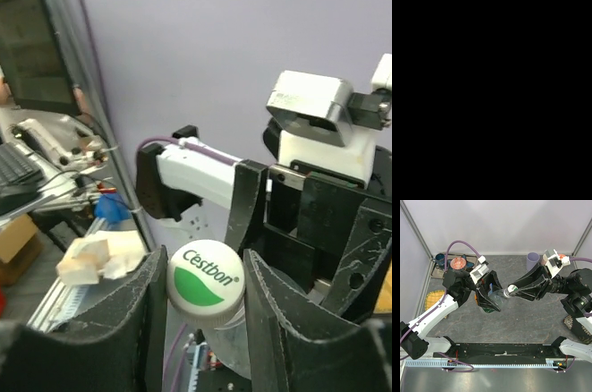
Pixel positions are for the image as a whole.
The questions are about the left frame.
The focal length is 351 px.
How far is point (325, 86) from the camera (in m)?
0.179
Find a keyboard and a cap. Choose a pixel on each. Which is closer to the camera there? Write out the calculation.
Keyboard: at (0, 173), depth ≈ 71.9 cm
Cap: at (206, 278), depth ≈ 13.3 cm
Comparison: 13.3 < 71.9
Closer to the camera: cap
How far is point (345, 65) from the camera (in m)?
0.677
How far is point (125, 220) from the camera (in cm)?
121.0
